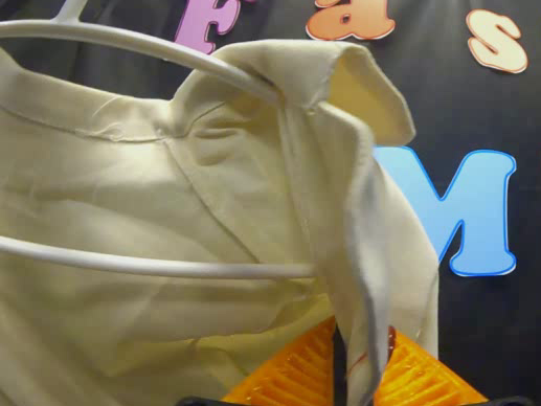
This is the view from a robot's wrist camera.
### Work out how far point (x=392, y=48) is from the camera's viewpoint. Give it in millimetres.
692 millimetres

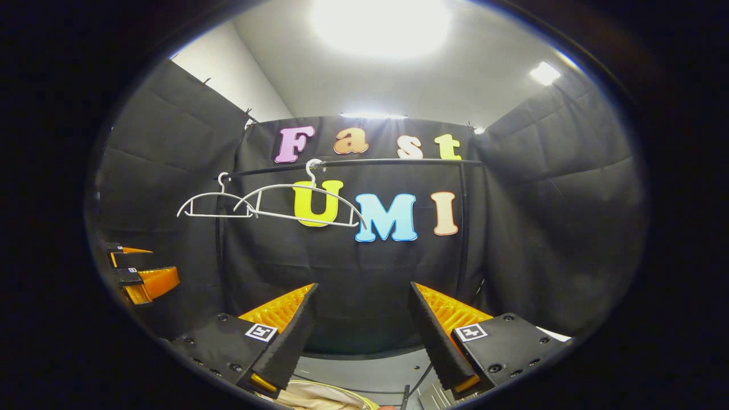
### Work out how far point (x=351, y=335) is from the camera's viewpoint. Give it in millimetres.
870 millimetres

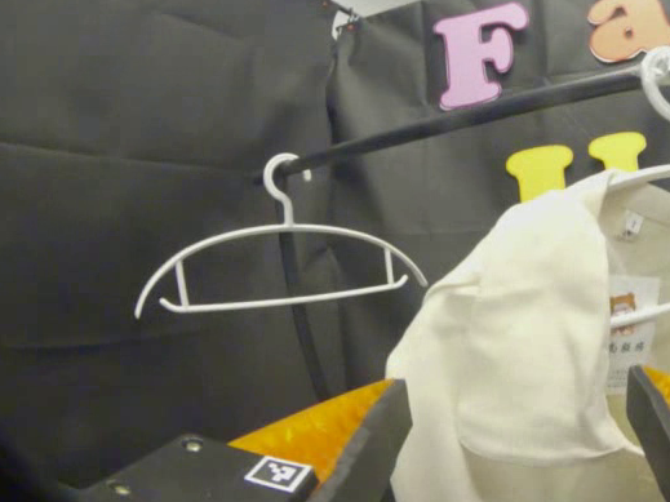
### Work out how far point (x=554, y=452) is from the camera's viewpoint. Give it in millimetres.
167 millimetres

